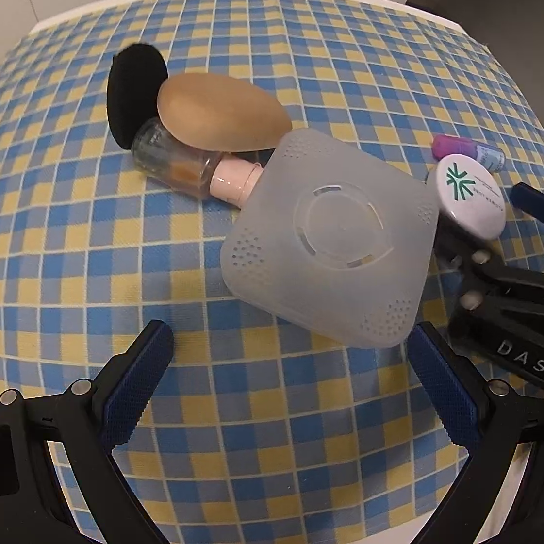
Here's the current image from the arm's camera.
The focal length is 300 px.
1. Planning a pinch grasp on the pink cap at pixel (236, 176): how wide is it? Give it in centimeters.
Roughly 1.7 centimeters
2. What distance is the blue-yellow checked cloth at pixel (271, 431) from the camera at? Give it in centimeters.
Roughly 10.6 centimeters
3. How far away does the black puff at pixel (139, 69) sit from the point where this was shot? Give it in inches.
Roughly 4.2 inches
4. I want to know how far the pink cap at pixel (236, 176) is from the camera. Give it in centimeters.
Roughly 11.9 centimeters
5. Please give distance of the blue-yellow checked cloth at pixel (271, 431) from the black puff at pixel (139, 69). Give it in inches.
Roughly 6.6 inches
